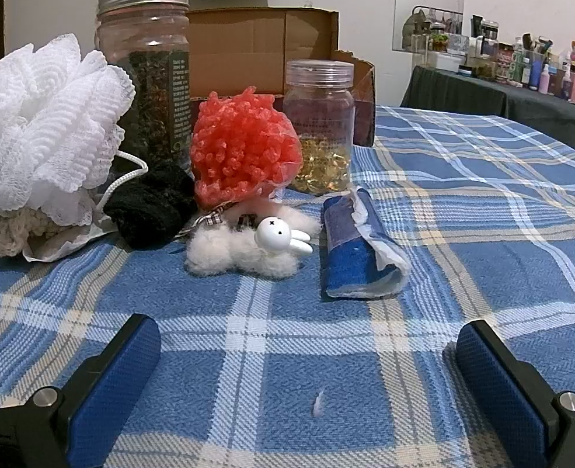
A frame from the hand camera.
In three-dimensional space, how far apart are the surface at (539, 225) and the surface at (550, 61) (inches)? Format: JSON

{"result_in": 55.9}

In three-dimensional space, how far apart are the surface at (475, 198) and the surface at (449, 1) (inches)? Format: JSON

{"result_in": 54.7}

In three-dimensional space, how far apart are the surface at (322, 273) and the surface at (429, 238) (inches)? Format: JSON

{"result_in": 2.5}

What depth does the camera see the surface at (539, 225) at (inches)? Format: JSON

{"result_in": 7.1}

what depth is the surface at (322, 273) at
Give it in inches. Format: JSON

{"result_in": 5.7}

Say the depth of the surface at (429, 238). Give it in inches. Format: JSON

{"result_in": 6.8}

